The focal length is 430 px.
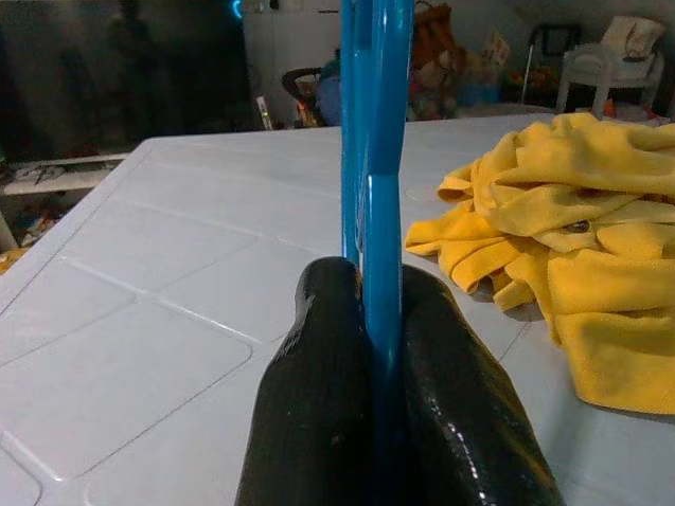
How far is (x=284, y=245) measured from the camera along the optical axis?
1.190 ft

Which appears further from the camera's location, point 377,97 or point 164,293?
point 164,293

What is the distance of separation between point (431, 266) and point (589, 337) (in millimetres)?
129

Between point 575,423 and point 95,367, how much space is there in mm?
244

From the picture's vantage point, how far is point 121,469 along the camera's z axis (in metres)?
0.182

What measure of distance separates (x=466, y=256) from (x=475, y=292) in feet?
0.086

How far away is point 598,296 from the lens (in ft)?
0.671

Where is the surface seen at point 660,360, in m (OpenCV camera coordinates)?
(0.151, 0.050, 0.200)

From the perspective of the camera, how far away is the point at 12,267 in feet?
1.115

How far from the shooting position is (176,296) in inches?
11.72

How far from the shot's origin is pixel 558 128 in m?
0.307

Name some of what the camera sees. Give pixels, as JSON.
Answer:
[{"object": "hanger", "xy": [372, 158]}]

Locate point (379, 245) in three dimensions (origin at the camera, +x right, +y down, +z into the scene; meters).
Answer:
(0.007, -0.001, 0.072)

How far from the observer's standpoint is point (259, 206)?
0.442m

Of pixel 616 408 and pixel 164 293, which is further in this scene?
pixel 164 293

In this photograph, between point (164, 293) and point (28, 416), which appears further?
point (164, 293)

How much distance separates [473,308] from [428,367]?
226mm

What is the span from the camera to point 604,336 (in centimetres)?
20.4
